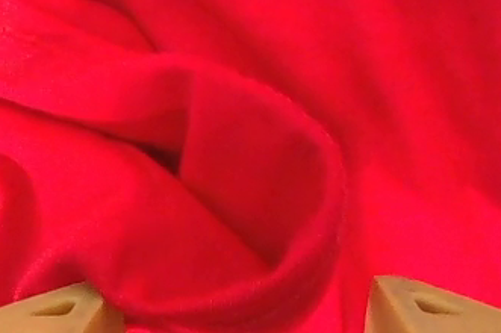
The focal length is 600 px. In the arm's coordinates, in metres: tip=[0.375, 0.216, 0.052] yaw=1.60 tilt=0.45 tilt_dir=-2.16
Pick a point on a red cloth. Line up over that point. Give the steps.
Red cloth: at (179, 37)
Spot straight below the gripper: (251, 297)
Offset right in the picture: about -0.024 m
Offset up in the picture: about 0.039 m
Picture right, in the arm's axes = (cos(yaw), sin(yaw)) = (cos(1.60), sin(1.60)) = (-0.029, 1.000)
Picture up, in the arm's axes = (-sin(yaw), cos(yaw)) = (-1.000, -0.029)
Move = offset right * picture right + offset up * picture up = -0.024 * (-0.029, 1.000) + 0.039 * (-1.000, -0.029) = (-0.038, -0.025) m
Target = tip + move = (0.375, 0.216) + (-0.038, -0.025) = (0.337, 0.191) m
Distance to move = sqrt((-0.038)^2 + (-0.025)^2) = 0.045 m
Lined up to begin with (within 0.02 m)? 0.045 >= 0.02, so no
